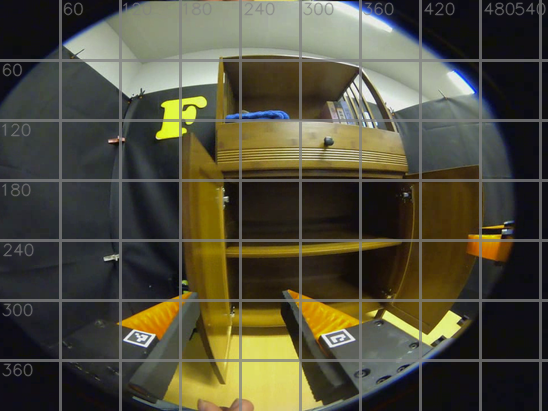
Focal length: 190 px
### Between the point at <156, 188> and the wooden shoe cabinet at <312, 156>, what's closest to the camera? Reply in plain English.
Going with the wooden shoe cabinet at <312, 156>.

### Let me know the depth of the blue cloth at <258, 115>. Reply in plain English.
The blue cloth at <258, 115> sits about 48.3 centimetres away.

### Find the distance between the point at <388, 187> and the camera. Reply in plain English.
Close to 55.1 centimetres.

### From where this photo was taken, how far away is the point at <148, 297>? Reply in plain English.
It's about 75.6 centimetres away.

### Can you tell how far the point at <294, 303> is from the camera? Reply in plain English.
12.1 centimetres from the camera.

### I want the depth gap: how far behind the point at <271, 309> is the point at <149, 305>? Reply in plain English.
That's about 16.3 centimetres.

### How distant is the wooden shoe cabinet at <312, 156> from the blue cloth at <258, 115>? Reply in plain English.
~21.8 centimetres

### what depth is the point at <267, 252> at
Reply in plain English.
The camera is 44.9 centimetres from the point at <267, 252>.

